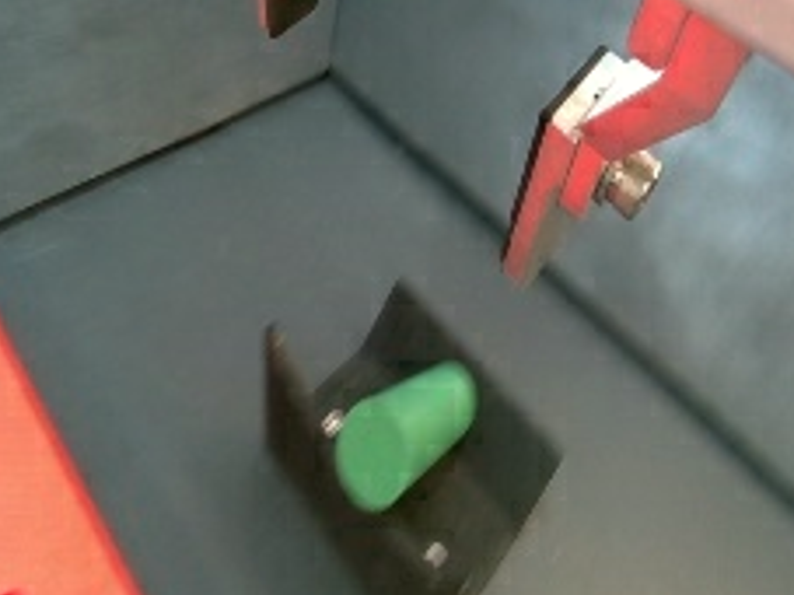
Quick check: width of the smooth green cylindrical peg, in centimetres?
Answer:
3.9 cm.
